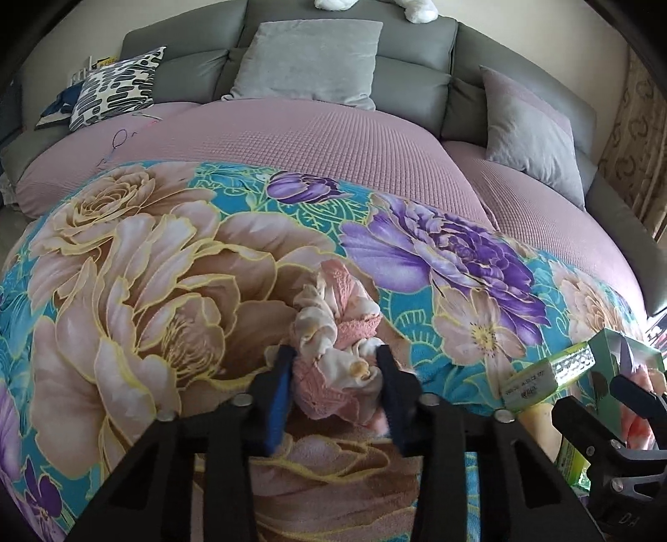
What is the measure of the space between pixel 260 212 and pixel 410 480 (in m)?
0.211

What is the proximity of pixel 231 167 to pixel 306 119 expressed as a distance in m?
0.225

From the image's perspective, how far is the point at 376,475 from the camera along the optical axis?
9.4 cm

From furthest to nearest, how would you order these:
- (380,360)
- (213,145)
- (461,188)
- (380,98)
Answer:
(380,98), (461,188), (213,145), (380,360)

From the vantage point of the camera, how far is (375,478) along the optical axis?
0.093 meters

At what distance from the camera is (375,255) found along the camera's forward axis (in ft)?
0.618

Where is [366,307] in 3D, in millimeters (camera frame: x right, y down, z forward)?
(16, 10, 121)

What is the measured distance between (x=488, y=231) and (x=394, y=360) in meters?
0.239

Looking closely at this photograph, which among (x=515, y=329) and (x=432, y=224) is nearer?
(x=515, y=329)

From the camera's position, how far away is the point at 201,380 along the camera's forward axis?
0.365ft

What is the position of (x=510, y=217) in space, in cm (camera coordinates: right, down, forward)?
(30.1, -11.8, 34.5)

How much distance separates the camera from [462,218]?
0.259 meters

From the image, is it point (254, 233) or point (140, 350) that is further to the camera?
point (254, 233)

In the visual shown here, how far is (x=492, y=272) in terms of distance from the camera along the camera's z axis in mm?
201

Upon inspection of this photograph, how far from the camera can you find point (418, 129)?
541mm

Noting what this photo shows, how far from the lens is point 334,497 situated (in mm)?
85

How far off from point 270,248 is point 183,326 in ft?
0.264

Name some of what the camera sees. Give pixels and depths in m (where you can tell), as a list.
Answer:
- floral tablecloth (166,292): 0.137 m
- patterned pillow (117,92)
